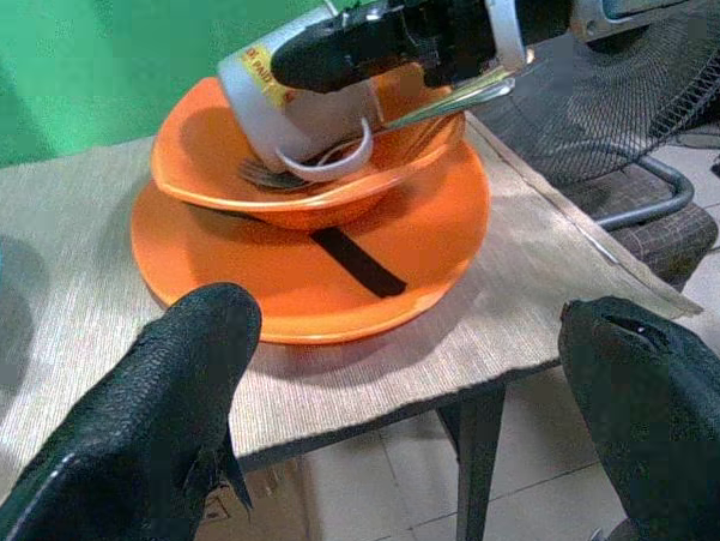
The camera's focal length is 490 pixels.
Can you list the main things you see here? Plate, bowl, mug, cutlery, table, robot grippers, chair
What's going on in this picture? A robot gripper is at a white mug tilted in an orange bowl with cutlery, which sits on an orange plate on a cloth-covered table.
What's the range from the camera to the orange bowl at (219, 161) in centimeters? Approximately 30.1 cm
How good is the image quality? It is fairly well lit but somewhat grainy, with soft detail.
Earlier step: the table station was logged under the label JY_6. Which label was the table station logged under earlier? JY_6
